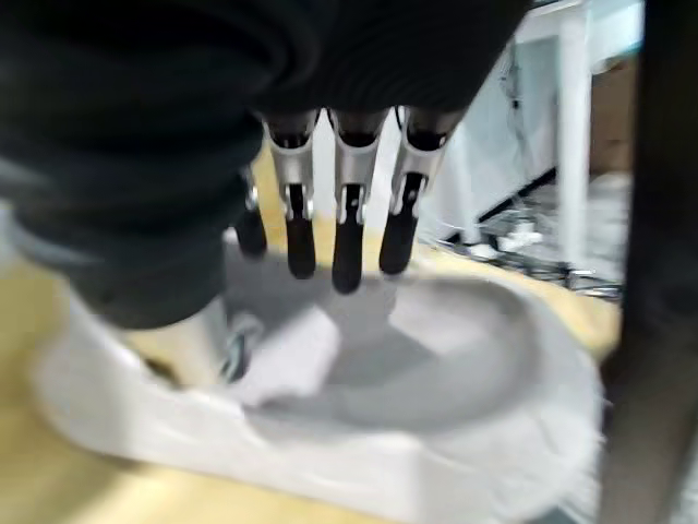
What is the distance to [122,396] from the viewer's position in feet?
0.50

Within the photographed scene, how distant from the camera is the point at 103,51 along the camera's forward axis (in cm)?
4.1

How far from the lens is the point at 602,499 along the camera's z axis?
135 millimetres

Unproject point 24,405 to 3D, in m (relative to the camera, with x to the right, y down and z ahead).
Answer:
(-0.153, 0.063, 0.171)

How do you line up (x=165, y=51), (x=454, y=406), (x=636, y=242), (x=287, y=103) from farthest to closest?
1. (x=454, y=406)
2. (x=636, y=242)
3. (x=287, y=103)
4. (x=165, y=51)

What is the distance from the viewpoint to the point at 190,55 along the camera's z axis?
0.148ft

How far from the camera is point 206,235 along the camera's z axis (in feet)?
0.24

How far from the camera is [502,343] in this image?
151mm

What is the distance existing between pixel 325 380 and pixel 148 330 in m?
0.09

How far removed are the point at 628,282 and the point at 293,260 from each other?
11.8 centimetres

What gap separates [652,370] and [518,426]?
0.05 meters

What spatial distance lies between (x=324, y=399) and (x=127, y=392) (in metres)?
0.09

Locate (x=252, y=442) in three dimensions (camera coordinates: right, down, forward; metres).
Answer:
(-0.032, 0.066, 0.140)

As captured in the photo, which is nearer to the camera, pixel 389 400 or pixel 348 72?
pixel 348 72

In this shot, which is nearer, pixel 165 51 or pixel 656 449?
pixel 165 51

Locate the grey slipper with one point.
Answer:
(458, 372)

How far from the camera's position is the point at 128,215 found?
63 millimetres

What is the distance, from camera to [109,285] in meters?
0.07
